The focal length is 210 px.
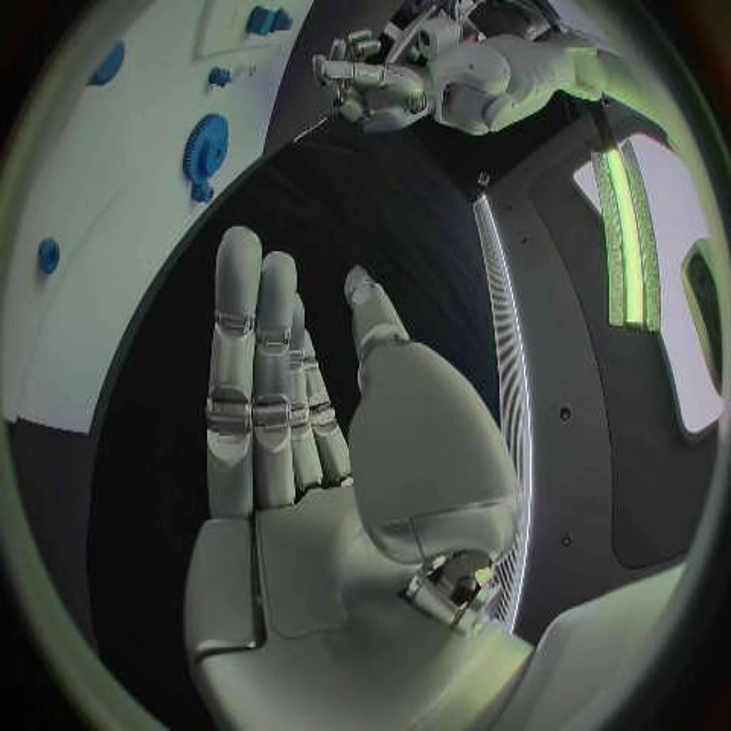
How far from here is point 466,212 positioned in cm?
163.9

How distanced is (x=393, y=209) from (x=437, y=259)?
0.324m

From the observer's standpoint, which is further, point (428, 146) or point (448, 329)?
point (428, 146)

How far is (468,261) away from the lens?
4.213ft

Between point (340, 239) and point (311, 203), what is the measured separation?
142mm

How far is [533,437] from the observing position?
0.984m

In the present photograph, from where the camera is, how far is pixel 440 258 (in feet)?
3.341

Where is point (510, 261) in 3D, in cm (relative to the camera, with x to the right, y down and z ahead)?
(130.7, -70.7, 139.6)

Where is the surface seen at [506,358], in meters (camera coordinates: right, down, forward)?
(0.979, -0.027, 1.157)

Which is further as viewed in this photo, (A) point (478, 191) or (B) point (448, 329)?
(A) point (478, 191)

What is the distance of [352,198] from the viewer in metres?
0.705

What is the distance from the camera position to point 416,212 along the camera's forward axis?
980 mm

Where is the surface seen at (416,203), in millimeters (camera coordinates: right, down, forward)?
(328, -733, 1008)

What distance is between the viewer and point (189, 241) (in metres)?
0.193

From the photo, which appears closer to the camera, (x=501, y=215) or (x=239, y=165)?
(x=239, y=165)

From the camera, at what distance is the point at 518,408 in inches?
41.83

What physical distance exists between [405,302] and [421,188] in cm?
83.5

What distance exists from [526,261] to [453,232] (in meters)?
0.696

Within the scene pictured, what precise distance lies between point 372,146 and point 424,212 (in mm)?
421

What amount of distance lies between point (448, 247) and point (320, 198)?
0.857 m

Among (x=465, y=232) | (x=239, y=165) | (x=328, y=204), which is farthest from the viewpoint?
(x=465, y=232)

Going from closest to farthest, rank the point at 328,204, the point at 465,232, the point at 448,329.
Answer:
the point at 328,204
the point at 448,329
the point at 465,232

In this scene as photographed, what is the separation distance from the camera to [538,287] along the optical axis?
3.717 feet
